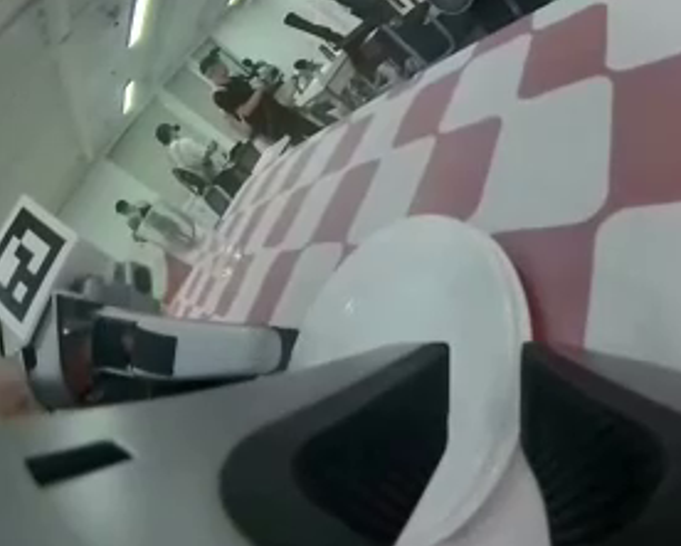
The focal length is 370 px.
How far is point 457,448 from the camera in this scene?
14.3 centimetres

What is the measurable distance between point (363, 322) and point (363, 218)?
0.367 ft

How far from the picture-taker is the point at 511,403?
0.413 feet

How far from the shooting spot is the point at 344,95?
268.2cm

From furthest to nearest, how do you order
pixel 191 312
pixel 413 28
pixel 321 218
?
pixel 413 28
pixel 191 312
pixel 321 218

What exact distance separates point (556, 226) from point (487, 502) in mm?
110

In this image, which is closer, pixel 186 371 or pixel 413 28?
pixel 186 371

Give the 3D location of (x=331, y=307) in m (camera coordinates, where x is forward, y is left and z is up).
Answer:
(0.232, 0.005, -0.020)

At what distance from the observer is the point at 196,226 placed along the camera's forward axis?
52.2cm

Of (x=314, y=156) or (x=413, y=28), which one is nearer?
(x=314, y=156)

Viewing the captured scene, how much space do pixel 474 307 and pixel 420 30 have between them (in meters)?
2.396

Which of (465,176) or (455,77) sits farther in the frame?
(455,77)

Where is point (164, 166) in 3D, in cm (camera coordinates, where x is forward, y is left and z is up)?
(643.4, 308.6, 162.9)

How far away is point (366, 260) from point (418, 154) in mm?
102

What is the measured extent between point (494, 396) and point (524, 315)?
32 mm

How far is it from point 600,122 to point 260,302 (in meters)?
0.342

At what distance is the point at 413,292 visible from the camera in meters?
0.189

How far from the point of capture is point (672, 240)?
0.092 metres

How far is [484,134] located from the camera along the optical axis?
20.9 cm

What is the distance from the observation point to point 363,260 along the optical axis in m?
0.225

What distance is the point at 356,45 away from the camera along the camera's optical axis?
1.937 meters

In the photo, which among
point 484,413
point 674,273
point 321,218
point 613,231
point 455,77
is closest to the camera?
point 674,273

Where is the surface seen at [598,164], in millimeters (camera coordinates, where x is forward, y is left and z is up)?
(128, -108, 43)
